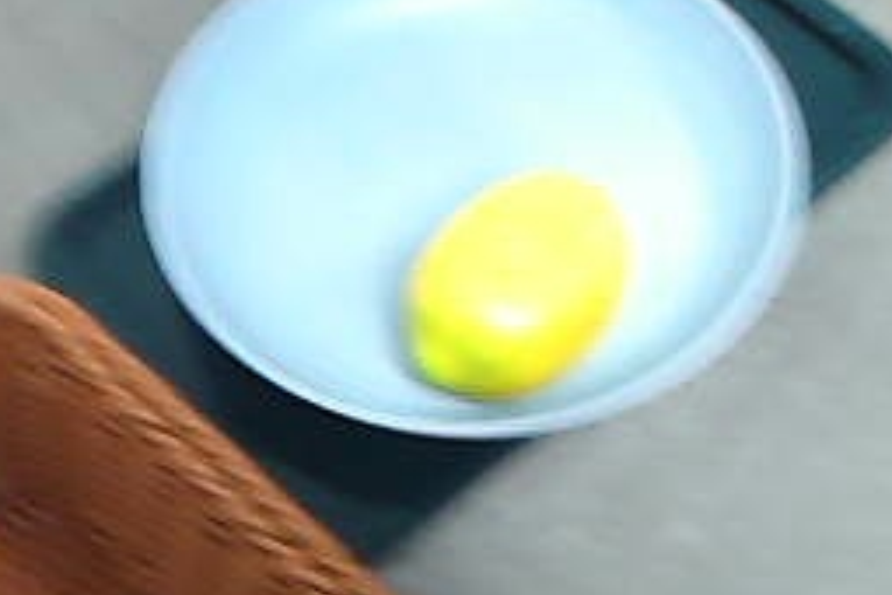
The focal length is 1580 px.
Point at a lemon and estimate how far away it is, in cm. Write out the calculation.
Position in the image: (519, 278)
Endpoints: (425, 377), (606, 196)
Span in the image = sqrt((606 - 425)**2 + (377 - 196)**2) = 256 px
Actual span ~ 7.4 cm
Distance from the camera = focal length * actual span / span in the image = 1580 * 7.4 / 256 = 45.7 cm
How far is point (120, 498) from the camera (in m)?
0.429
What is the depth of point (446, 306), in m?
0.444
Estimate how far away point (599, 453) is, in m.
0.472
